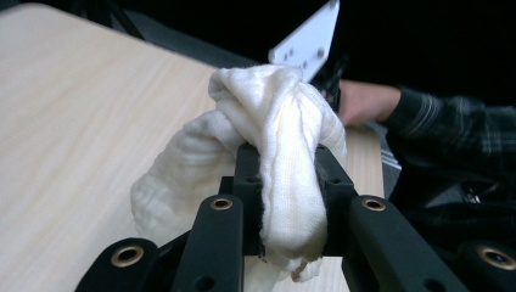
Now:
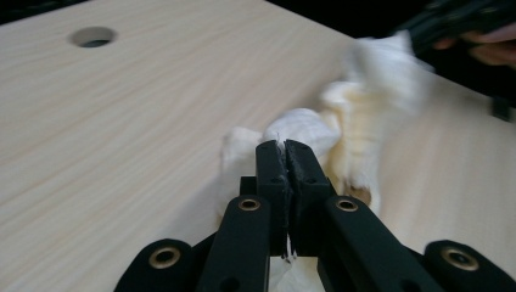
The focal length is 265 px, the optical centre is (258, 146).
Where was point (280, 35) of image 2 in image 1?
[144, 75]
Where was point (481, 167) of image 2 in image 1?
hidden
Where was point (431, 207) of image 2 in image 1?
hidden
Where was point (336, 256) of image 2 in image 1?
on the gripper
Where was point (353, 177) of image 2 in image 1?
hidden
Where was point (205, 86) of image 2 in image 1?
[65, 150]
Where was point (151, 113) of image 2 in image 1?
out of view
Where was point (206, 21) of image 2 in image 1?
[58, 68]
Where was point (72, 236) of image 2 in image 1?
out of view
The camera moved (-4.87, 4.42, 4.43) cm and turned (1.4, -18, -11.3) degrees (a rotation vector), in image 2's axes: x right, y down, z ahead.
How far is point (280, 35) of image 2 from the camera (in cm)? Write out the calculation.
Same point in image 1: (144, 75)
Lens distortion: small
Without the rotation = (144, 75) rotated by (-1.4, 18, 11.3) degrees = (247, 75)
Parallax in y = 75 - 35 = 40 px
Pixels from centre = 75 - 146 = -71 px
Depth = (focal length * move down - pixels from centre * move ahead) / parallax = (265 * 4.42 - (-71) * 4.43) / 40 = (1171.3 - (-314.53)) / 40 = 1485.83 / 40 = 37.1 cm
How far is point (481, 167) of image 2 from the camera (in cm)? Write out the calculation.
Same point in image 1: hidden, so can't triangulate
Estimated depth ≈ 25.2 cm
